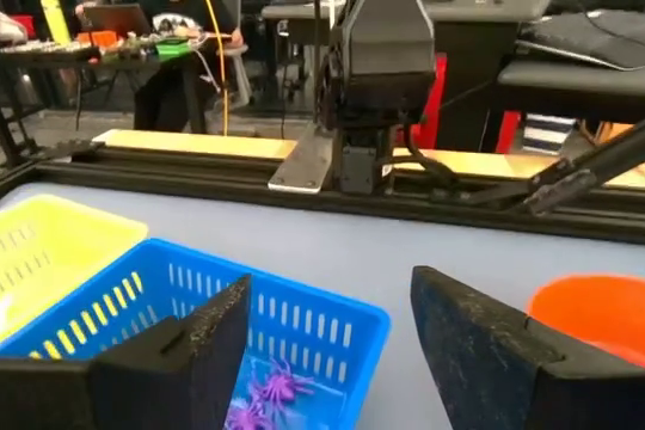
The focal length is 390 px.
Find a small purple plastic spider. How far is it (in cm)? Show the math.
Location: (286, 384)
Endpoints: (272, 405), (293, 374)
Span in pixels = sqrt((293 - 272)**2 + (405 - 374)**2) = 37 px
Actual span ~ 1.9 cm
Depth = focal length * actual span / span in pixels = 390 * 1.9 / 37 = 20.0 cm
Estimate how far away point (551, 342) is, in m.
0.063
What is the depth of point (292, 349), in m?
0.213
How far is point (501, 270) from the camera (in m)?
0.284
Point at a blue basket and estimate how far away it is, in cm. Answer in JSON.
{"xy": [314, 329], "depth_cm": 20.0}
